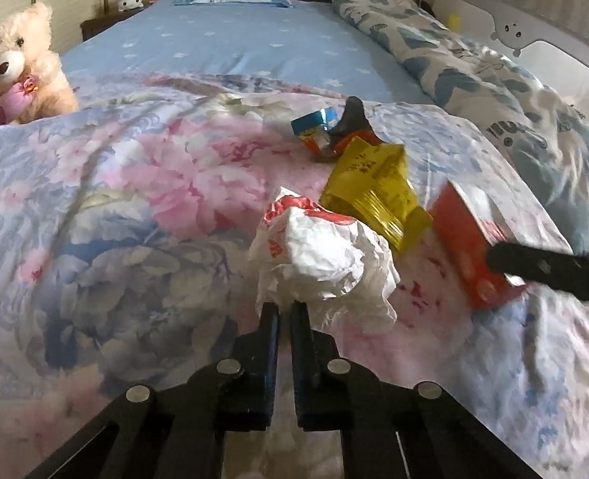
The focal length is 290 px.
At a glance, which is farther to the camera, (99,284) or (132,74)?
(132,74)

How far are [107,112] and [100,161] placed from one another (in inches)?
3.80

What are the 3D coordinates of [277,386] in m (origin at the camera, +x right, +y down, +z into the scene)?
(-0.007, 0.066, 0.121)

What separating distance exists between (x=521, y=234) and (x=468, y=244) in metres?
0.112

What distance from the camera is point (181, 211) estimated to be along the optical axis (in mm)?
177

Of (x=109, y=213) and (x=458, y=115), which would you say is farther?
(x=458, y=115)

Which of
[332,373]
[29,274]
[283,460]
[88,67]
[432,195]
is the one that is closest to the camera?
[332,373]

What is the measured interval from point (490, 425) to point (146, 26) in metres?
1.325

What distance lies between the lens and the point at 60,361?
4.17 inches

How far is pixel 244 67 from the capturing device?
548 millimetres

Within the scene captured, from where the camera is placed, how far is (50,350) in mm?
108

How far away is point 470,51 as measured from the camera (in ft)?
2.611

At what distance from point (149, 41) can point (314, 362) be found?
0.964 meters

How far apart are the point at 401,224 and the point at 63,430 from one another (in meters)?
0.207

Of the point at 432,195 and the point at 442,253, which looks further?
the point at 432,195

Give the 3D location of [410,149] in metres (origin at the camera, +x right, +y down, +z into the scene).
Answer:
(0.113, -0.087, 0.261)

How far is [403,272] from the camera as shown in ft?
0.558

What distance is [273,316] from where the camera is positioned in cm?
11.1

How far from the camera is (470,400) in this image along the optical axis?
12.1 centimetres

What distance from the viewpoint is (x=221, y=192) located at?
192mm

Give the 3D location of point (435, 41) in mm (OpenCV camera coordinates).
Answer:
(553, -749, 849)

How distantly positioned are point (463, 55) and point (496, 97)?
1.863 feet

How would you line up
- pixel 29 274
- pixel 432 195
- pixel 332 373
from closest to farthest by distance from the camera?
pixel 332 373
pixel 29 274
pixel 432 195
